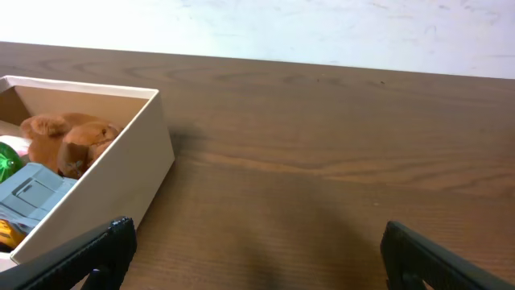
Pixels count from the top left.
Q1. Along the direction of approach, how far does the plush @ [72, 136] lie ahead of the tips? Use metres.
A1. 0.150 metres.

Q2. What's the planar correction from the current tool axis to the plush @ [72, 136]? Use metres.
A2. 0.172 metres to the left, 0.023 metres down.

